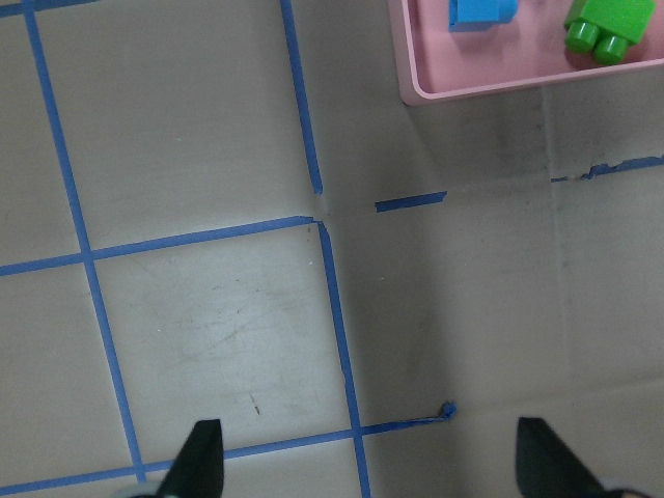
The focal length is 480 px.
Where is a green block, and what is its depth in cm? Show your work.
Pixel: (603, 26)
Edge pixels: (568, 32), (644, 32)
Apparent size = 644 - 568 = 76 px
Physical size ≈ 6.8 cm
Depth = focal length · physical size / apparent size = 480 · 6.8 / 76 = 42.9 cm
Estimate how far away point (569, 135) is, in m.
0.48
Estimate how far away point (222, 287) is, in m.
0.50
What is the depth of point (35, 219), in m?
0.48
